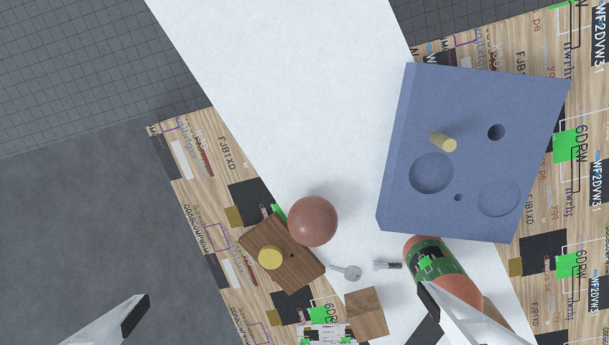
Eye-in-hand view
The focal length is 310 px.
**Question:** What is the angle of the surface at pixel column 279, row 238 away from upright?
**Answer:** About 90°.

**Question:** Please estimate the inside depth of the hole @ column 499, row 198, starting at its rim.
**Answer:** About 0.003 meters.

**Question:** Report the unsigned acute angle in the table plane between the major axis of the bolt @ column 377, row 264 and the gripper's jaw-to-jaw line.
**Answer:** About 2°.

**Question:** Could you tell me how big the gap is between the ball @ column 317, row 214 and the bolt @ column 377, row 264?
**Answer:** About 0.075 meters.

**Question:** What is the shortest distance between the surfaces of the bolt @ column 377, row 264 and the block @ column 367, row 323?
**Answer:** About 0.028 meters.

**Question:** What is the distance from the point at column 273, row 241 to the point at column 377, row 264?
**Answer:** About 0.130 meters.

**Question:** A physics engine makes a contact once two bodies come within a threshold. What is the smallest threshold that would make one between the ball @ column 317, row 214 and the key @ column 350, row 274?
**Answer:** About 0.056 meters.

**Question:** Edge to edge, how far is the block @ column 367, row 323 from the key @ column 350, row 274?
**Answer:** About 0.017 meters.

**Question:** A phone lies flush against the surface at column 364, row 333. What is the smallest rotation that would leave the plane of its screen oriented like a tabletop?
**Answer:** About 0°.

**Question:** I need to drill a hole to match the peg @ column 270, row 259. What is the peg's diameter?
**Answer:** About 0.029 meters.

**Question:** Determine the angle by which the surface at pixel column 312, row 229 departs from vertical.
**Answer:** About 80°.

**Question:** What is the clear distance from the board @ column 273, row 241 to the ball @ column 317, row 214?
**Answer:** About 0.012 meters.

